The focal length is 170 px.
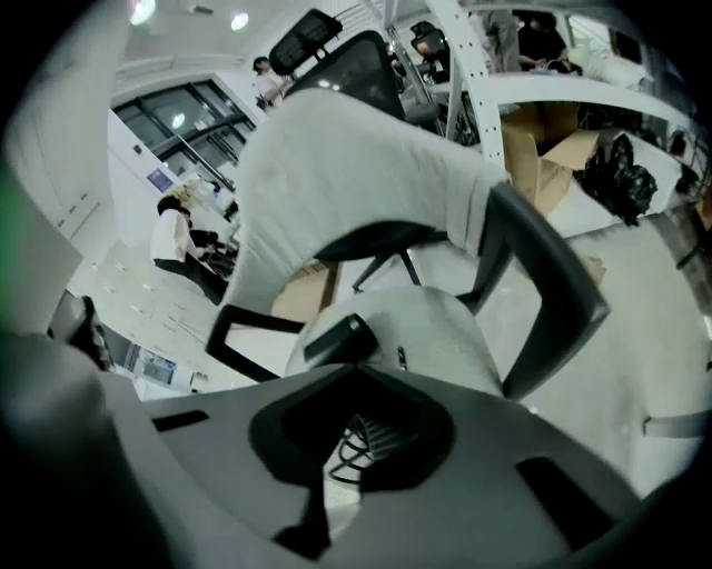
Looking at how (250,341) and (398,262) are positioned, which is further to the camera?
(250,341)

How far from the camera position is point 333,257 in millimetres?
516

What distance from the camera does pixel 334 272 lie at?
1142mm

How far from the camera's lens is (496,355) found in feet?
1.559

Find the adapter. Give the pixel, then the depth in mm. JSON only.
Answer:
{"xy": [340, 340], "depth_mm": 265}

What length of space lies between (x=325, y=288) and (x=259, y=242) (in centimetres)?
71.1

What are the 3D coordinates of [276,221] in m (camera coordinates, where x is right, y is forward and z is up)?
(-0.172, 0.323, 0.124)

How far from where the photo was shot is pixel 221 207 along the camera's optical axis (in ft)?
7.697

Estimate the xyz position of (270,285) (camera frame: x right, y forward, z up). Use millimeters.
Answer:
(-213, 383, -12)

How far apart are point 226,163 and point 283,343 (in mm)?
4299

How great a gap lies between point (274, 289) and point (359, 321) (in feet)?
0.811

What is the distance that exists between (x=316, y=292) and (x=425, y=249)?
0.706 m

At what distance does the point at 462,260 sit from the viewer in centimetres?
71.2

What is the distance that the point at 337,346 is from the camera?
0.867 feet

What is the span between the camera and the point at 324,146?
209mm

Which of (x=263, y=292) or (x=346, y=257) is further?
(x=346, y=257)

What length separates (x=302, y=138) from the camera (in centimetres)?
20.9

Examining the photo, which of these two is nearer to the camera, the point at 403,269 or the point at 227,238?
the point at 403,269
